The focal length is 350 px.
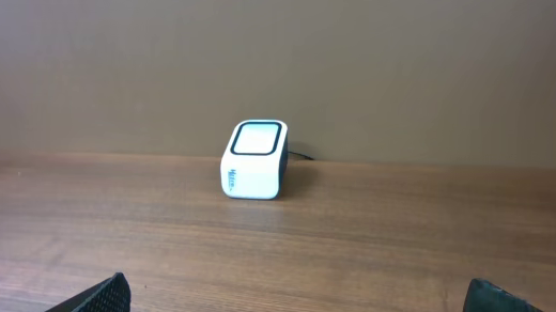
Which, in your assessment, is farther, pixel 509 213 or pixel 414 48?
pixel 414 48

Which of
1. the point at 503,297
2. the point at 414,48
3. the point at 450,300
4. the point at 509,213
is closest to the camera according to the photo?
the point at 503,297

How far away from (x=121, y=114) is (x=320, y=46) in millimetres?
421

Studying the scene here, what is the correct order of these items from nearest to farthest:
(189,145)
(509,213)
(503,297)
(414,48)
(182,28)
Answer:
(503,297) → (509,213) → (414,48) → (182,28) → (189,145)

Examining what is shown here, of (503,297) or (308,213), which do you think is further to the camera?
(308,213)

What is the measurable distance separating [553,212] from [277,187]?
38.0 cm

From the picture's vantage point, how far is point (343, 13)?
53.8cm

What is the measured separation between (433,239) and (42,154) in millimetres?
811

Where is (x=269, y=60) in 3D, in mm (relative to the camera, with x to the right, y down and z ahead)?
(-13, -162, 597)

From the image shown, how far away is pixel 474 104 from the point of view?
0.543 meters

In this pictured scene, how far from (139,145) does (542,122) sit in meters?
0.738

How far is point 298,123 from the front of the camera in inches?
24.78

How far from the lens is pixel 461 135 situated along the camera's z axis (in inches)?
22.29

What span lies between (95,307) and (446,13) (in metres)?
0.569

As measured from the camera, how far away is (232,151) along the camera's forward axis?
0.543 meters

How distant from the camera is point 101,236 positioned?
47.2 cm

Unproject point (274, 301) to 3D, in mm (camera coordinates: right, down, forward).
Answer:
(-3, 145, 340)

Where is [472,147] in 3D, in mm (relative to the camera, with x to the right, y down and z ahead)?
(330, -14, 570)

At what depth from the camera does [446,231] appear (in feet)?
1.382

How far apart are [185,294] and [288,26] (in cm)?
42.5

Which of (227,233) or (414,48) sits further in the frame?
(414,48)

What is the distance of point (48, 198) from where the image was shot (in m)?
0.589

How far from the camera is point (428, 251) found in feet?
1.280
